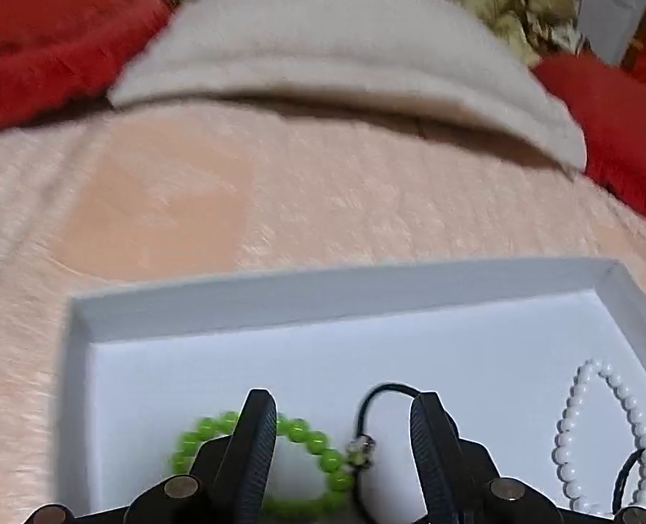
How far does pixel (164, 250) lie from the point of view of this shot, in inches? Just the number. 9.3
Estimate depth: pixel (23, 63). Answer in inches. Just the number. 11.2
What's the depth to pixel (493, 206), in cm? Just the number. 33.2
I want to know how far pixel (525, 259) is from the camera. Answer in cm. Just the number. 24.1
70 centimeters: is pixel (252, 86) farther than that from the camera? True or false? False.
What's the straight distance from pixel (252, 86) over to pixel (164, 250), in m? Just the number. 0.171
